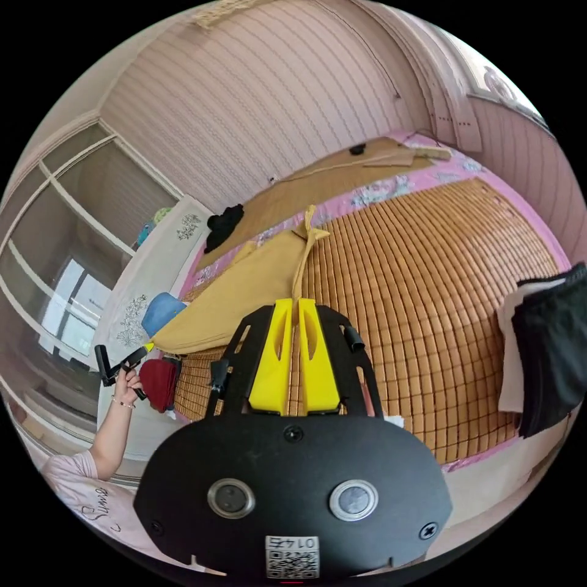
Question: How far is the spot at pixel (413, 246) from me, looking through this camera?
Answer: about 17 in

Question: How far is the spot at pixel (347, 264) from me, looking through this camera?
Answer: about 22 in

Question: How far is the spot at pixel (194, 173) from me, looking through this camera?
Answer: about 55 in

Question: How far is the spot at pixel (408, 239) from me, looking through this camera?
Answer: about 18 in

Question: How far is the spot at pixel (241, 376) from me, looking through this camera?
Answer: about 3 in

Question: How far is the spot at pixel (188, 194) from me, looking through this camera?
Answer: about 63 in

